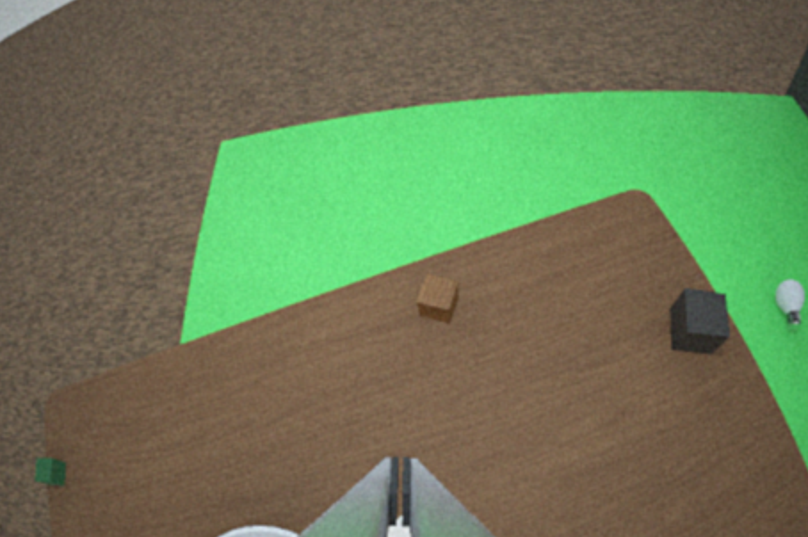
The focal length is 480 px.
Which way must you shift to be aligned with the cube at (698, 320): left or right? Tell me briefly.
Pretty sure it's right.
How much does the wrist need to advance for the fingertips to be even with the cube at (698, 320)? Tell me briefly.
Something like 0.163 meters.
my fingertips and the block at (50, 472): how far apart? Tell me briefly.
About 0.357 meters.
